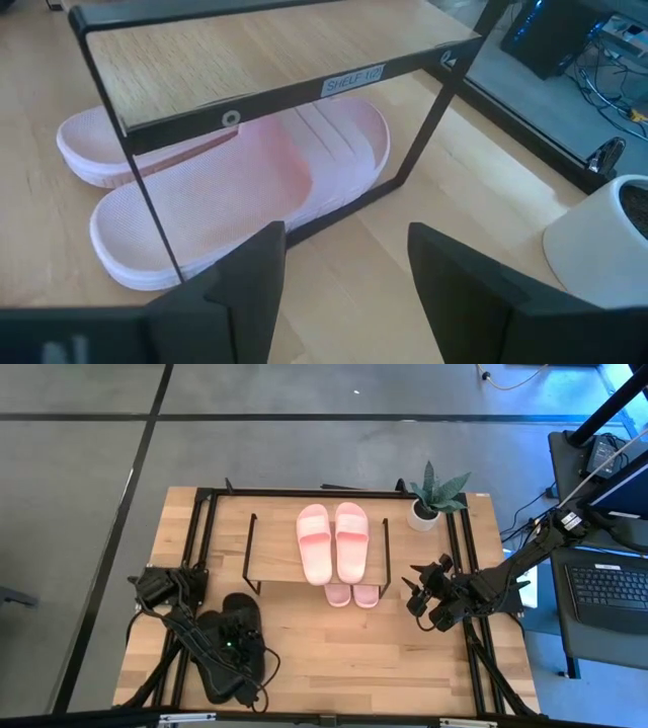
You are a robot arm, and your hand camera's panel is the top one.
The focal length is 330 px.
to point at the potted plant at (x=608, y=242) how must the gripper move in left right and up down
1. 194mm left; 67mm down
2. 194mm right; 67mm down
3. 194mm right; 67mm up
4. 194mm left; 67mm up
2
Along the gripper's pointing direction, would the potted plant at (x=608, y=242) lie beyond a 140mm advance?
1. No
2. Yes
1
